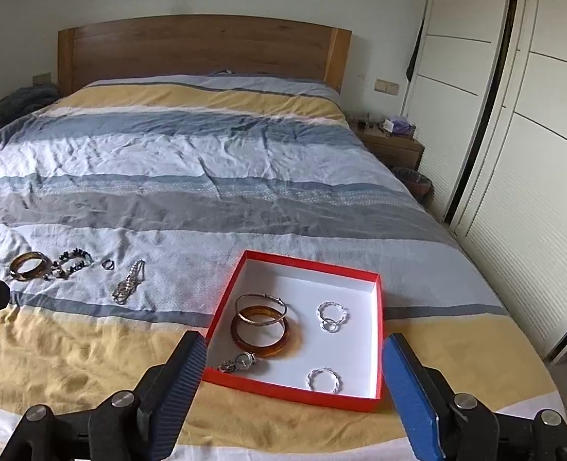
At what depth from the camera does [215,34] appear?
1.59m

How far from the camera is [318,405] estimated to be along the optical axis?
1.032 feet

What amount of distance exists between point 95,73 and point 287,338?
2.05 metres

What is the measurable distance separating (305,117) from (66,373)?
4.522 ft

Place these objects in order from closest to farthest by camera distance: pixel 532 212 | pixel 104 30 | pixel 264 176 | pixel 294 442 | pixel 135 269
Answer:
1. pixel 294 442
2. pixel 135 269
3. pixel 264 176
4. pixel 532 212
5. pixel 104 30

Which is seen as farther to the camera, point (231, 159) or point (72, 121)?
point (72, 121)

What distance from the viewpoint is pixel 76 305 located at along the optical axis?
382 millimetres

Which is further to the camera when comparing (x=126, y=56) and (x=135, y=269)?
(x=126, y=56)

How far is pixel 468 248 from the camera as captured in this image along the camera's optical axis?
1365 mm

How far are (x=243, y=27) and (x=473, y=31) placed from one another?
128.4cm

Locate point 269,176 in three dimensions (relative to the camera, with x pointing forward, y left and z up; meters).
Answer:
(0.812, 0.036, 0.140)

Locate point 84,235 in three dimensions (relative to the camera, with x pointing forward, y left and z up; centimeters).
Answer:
(50.6, 36.8, -0.3)

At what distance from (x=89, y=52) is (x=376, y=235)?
2.03 metres

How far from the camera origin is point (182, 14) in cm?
149.9

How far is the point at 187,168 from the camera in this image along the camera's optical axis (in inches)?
31.22

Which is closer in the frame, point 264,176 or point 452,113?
point 264,176

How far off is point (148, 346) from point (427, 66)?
6.880 ft

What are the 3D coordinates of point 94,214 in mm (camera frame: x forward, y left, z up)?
(563, 383, 38)

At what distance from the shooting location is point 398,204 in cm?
76.7

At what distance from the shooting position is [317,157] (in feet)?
3.27

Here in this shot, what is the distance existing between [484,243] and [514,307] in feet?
1.14

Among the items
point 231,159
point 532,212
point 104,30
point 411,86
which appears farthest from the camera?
point 411,86

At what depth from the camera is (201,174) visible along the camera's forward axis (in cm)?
77.0
